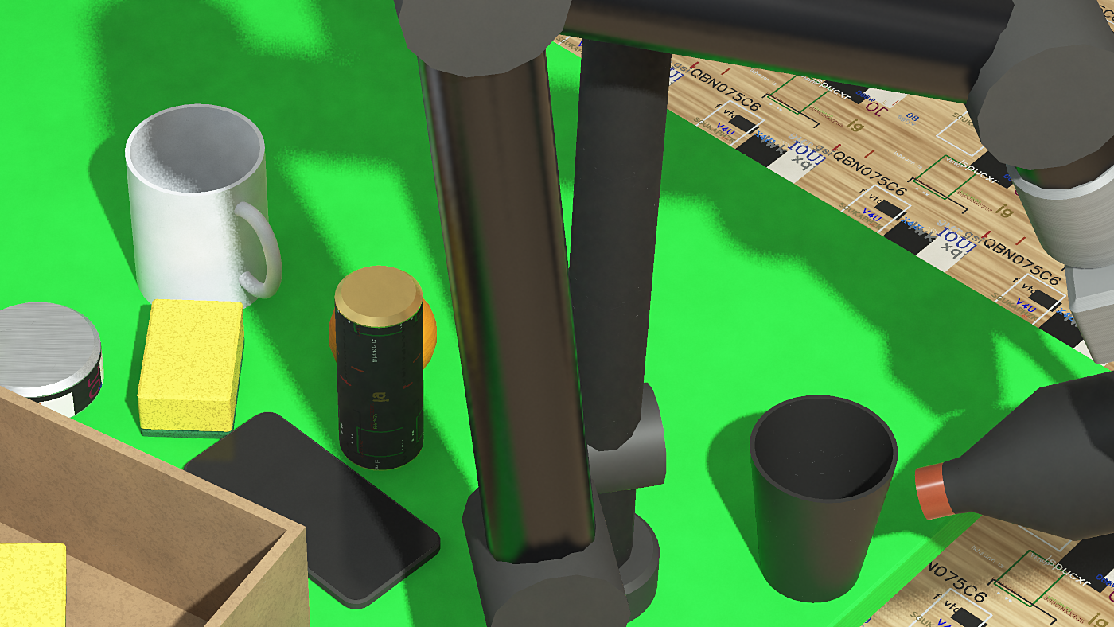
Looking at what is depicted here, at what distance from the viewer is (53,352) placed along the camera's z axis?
205.1 cm

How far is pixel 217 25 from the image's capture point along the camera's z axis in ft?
7.681

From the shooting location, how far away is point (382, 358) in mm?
1958

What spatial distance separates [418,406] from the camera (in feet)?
6.587

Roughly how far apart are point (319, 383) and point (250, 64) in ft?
1.061

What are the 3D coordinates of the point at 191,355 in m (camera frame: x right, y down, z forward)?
(-0.230, 0.026, 2.049)

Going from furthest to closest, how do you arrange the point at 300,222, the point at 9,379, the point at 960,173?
the point at 960,173, the point at 300,222, the point at 9,379

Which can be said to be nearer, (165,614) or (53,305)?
(165,614)

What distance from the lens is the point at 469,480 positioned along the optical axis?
2029mm

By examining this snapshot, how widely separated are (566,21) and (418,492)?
2.014ft

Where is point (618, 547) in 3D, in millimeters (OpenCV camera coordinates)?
(36, 138, 1919)

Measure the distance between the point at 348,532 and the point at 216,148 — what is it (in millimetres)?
300

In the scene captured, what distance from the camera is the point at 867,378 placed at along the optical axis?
2.101m

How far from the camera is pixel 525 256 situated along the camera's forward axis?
5.122ft

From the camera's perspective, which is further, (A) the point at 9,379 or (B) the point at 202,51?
(B) the point at 202,51

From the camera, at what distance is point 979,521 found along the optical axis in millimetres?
3043

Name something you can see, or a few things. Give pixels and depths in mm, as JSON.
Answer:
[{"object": "can", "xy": [379, 367], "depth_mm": 1963}, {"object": "cup", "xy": [818, 466], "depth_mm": 1974}]

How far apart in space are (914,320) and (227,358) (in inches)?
17.82
